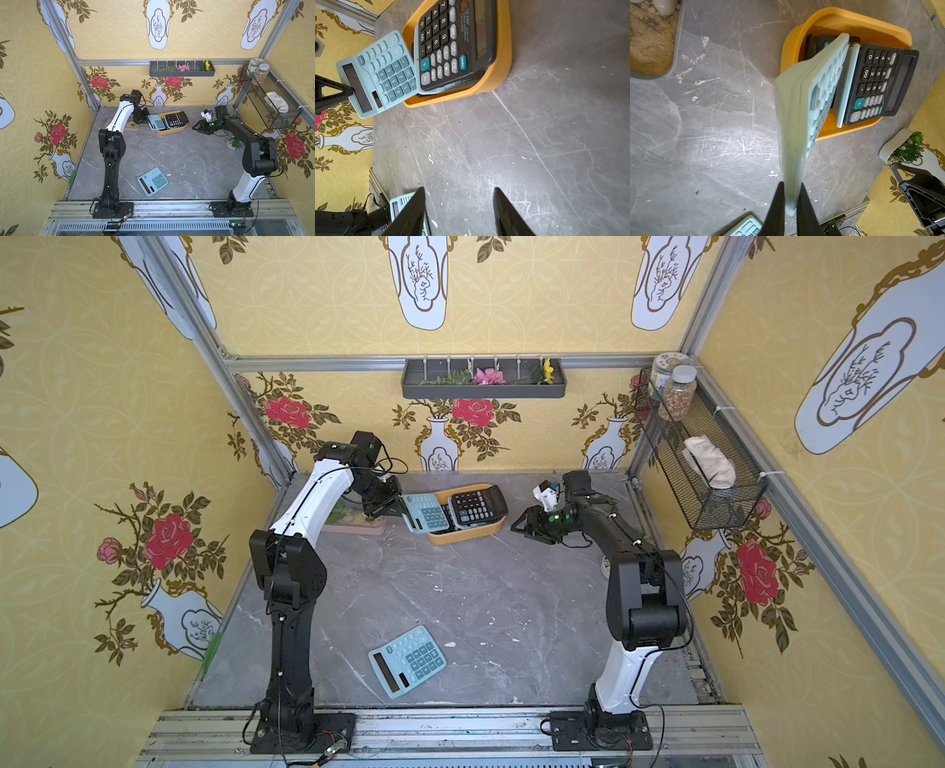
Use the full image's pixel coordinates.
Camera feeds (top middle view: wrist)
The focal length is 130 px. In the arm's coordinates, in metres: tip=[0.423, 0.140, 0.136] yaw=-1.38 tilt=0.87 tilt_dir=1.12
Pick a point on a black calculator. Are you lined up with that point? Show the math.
Black calculator: at (448, 41)
Spot straight below the gripper: (521, 157)
Error right in the image ≈ -0.070 m
Error up in the image ≈ 0.152 m
Image right, in the arm's axes = (cos(yaw), sin(yaw)) = (cos(-1.38), sin(-1.38)) = (0.190, -0.982)
Image up, in the arm's axes = (-sin(yaw), cos(yaw)) = (0.982, 0.190)
Move = error right · image right + error up · image up = -0.070 · (0.190, -0.982) + 0.152 · (0.982, 0.190) = (0.136, 0.098) m
Target = tip + move = (0.423, 0.140) + (0.136, 0.098) = (0.559, 0.238) m
Length of the move = √(0.136² + 0.098²) = 0.168 m
Lined up (within 0.02 m)? 0.168 ≥ 0.02, so no
